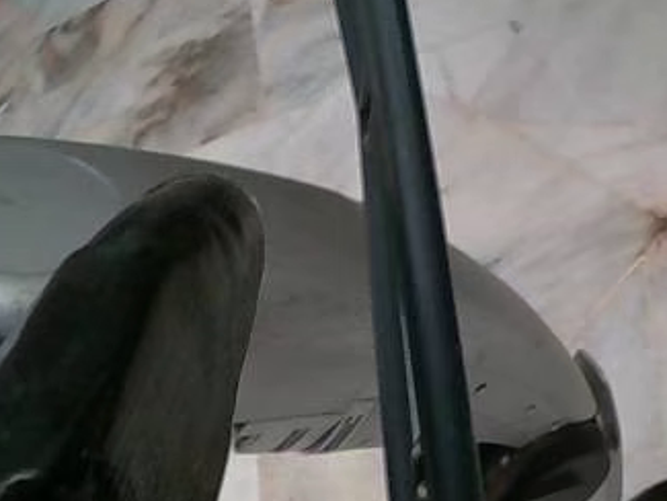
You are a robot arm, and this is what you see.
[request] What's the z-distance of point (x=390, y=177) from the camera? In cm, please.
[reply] 9.3 cm
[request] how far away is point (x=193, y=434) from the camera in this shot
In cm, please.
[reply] 7.8 cm
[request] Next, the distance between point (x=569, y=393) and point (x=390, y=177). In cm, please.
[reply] 33.3 cm
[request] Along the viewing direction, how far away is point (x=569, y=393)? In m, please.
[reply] 0.397 m
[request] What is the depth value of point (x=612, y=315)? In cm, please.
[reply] 84.4 cm
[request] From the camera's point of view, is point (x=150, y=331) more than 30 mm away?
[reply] Yes
